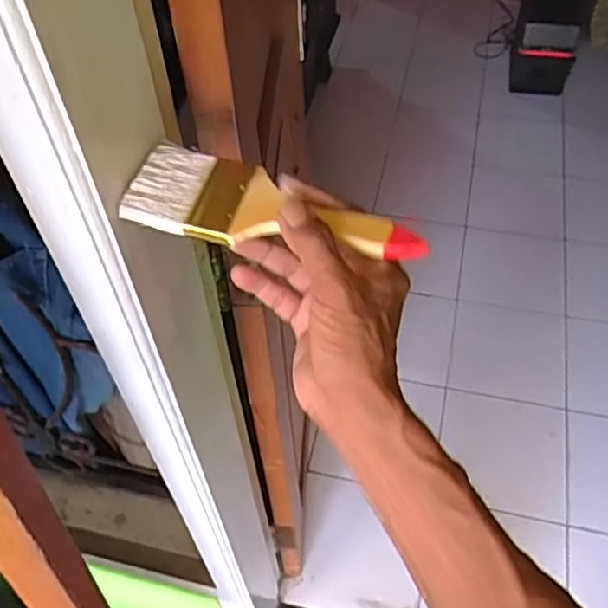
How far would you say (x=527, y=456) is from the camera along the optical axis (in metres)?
1.629

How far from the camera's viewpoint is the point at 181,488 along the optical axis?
68.4cm

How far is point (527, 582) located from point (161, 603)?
119.8cm

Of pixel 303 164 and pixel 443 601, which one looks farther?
pixel 303 164

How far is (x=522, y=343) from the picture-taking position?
1740 mm

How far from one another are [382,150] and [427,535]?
2059 mm

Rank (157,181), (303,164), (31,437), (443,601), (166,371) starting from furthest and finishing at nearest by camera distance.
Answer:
(303,164) > (31,437) > (166,371) > (157,181) > (443,601)

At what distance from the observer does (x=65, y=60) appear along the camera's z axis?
0.314 metres

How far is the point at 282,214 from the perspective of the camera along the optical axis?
37.0 centimetres

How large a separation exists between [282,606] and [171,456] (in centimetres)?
86.0

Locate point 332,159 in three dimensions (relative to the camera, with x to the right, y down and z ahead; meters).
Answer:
(0.104, -0.534, 2.382)

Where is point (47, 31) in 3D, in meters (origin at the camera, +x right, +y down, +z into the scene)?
(-0.119, -0.126, 0.298)

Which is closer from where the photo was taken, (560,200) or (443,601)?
(443,601)

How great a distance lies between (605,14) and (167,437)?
2626mm

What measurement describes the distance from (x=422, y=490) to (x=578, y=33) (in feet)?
8.747

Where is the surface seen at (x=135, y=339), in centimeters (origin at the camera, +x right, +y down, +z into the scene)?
(-12.3, 2.6, 46.9)

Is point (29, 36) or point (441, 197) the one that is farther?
point (441, 197)

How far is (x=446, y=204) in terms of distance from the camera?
2.114 m

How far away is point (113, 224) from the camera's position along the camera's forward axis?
1.275 feet

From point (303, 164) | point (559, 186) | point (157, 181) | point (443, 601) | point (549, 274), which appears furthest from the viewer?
point (559, 186)

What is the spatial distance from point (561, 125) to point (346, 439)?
2450mm

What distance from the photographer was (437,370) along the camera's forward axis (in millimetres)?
1785

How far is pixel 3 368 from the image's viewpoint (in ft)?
2.873
